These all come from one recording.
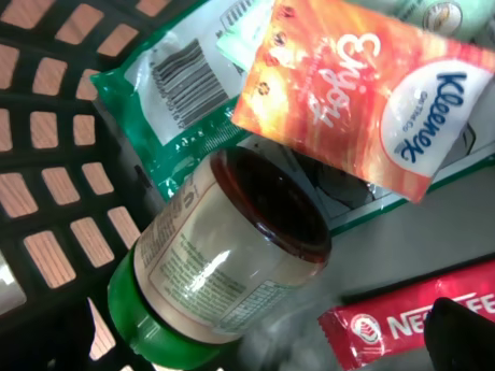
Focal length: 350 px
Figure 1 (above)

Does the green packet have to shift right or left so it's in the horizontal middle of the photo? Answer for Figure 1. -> right
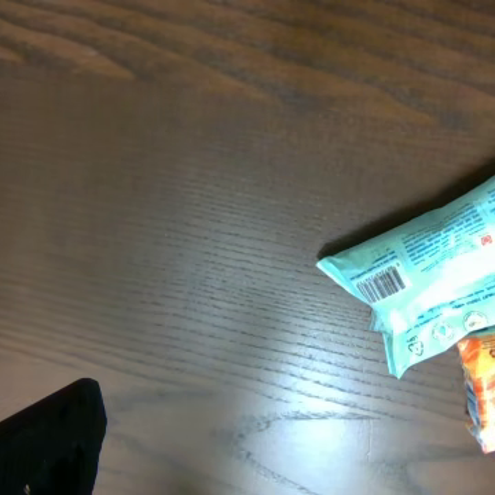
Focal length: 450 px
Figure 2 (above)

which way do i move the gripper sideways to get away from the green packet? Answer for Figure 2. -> left
